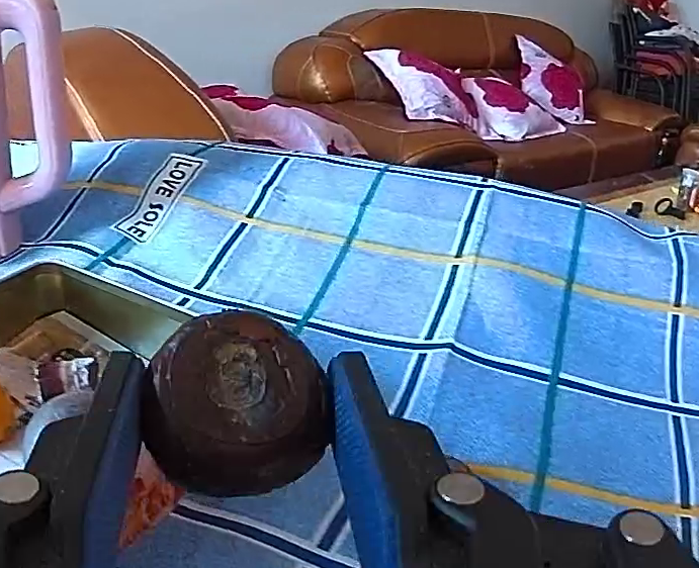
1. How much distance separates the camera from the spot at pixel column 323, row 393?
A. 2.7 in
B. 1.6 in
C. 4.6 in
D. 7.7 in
C
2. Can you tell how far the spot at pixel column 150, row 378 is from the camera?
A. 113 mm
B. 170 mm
A
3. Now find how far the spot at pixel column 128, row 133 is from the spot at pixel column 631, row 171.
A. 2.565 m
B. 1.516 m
A
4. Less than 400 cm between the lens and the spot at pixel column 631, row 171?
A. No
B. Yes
B
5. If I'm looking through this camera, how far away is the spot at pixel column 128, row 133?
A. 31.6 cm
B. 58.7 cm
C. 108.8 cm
C
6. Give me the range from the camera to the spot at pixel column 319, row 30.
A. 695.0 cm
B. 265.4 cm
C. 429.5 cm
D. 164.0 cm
B
